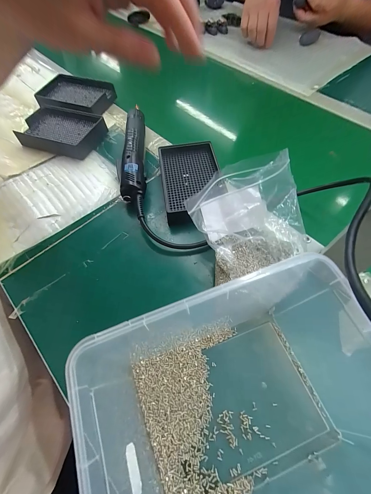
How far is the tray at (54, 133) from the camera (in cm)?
41.7
